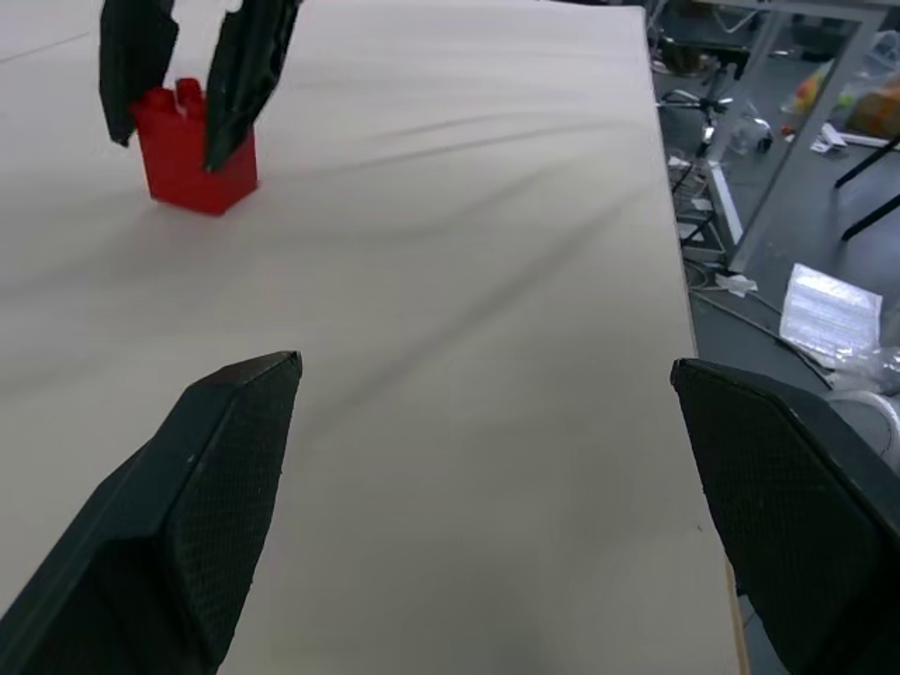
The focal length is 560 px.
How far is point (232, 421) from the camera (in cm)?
7.1
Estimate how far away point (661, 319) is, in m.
0.193
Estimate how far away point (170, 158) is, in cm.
21.6
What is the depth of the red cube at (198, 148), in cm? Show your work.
Physical size ≈ 5.1 cm
Edge pixels: (184, 79), (213, 216)
Size in the image = sqrt((213 - 184)^2 + (216 - 79)^2) = 140 px
Distance = focal length * physical size / size in the image = 560 * 5.1 / 140 = 20.4 cm
